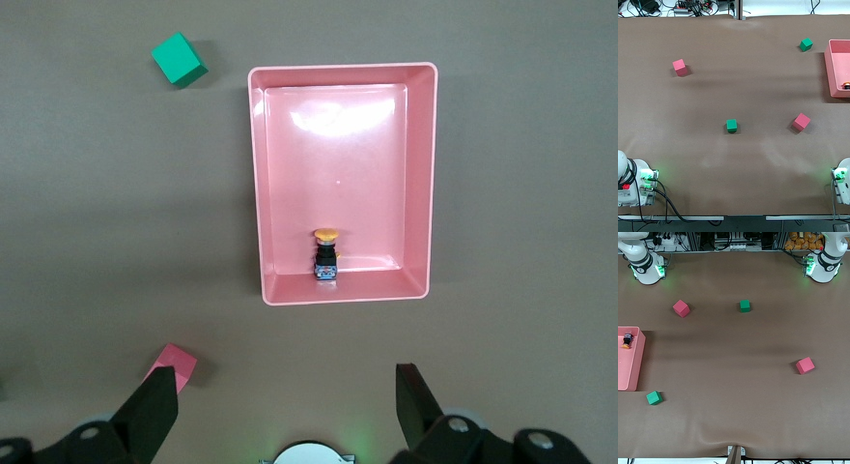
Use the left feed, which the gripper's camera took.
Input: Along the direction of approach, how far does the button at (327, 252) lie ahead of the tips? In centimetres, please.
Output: 43.2 cm ahead.
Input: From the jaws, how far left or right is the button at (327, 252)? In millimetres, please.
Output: Something like 40 mm to the right.
